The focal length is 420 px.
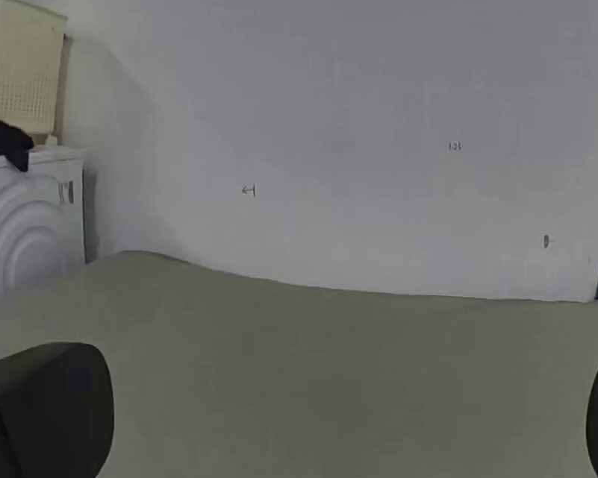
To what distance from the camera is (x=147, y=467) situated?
20.65 inches

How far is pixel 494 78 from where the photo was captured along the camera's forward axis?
1.126m

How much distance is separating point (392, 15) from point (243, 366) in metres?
1.067

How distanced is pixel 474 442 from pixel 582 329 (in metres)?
0.600

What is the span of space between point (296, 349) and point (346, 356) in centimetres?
10.8

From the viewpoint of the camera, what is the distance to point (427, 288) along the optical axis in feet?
4.303

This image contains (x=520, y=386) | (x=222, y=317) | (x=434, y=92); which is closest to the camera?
(x=520, y=386)

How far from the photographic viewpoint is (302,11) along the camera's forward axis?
1.205m

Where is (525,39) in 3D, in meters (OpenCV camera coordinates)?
(0.698, -0.603, 1.074)

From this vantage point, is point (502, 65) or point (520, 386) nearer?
point (520, 386)

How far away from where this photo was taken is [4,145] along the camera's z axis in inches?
39.58

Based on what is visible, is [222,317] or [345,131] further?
[345,131]

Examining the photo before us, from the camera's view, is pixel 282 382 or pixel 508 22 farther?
pixel 508 22

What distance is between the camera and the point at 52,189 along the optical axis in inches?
47.94

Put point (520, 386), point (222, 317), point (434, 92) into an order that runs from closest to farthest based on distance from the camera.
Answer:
1. point (520, 386)
2. point (222, 317)
3. point (434, 92)

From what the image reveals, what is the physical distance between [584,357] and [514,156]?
0.647m

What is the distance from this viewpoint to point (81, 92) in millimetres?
1434

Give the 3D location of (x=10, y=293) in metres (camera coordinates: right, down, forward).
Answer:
(-0.840, 0.195, 1.073)

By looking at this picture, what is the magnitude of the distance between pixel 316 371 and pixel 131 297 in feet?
1.738

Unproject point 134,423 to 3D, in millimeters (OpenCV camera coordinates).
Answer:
(-261, 296, 611)

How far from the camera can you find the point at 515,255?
1233mm

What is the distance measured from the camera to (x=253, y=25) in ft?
4.097

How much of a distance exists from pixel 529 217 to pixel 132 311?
1166mm
